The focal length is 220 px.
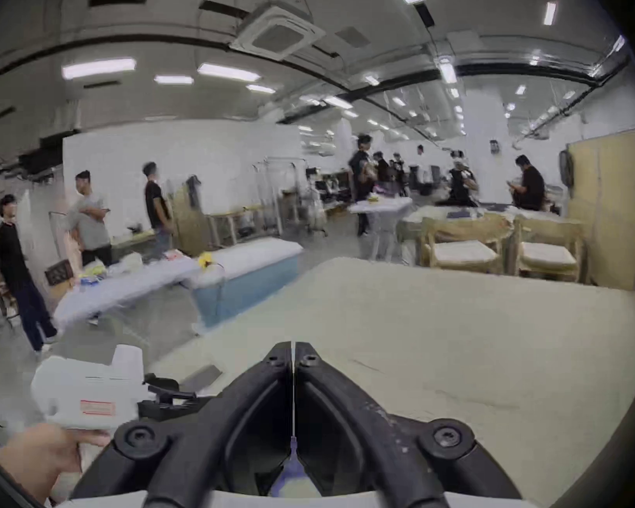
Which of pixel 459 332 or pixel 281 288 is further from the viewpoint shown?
pixel 281 288

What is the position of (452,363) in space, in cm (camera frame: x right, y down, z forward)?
(36.4, 28.9, 47.7)

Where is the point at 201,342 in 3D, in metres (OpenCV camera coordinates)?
(-0.414, 0.326, 0.686)

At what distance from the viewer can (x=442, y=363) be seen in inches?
19.09

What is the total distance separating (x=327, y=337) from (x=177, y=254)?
812 millimetres

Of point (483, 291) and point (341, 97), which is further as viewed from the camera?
point (341, 97)

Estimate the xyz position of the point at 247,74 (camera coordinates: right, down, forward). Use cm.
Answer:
(-128.3, -354.1, 323.2)

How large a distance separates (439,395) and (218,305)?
0.849 metres

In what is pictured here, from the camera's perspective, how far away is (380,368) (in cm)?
52.2

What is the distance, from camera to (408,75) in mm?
4448

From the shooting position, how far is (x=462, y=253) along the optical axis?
125.2cm

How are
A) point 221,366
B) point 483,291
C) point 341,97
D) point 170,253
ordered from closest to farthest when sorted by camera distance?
point 221,366 → point 483,291 → point 170,253 → point 341,97

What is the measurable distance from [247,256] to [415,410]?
0.981 m

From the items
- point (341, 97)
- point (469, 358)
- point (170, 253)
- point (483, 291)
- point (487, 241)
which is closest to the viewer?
point (469, 358)

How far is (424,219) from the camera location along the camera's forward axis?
1311 millimetres

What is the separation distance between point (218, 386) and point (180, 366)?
0.180 meters

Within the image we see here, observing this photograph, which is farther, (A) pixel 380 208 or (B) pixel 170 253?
(A) pixel 380 208

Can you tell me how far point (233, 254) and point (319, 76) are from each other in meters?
5.336

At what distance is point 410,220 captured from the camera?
2.114 m

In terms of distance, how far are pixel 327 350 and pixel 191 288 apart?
0.603m

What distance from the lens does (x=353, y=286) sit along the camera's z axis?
39.16 inches

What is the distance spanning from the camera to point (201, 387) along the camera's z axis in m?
0.490

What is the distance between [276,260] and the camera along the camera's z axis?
3.387 ft
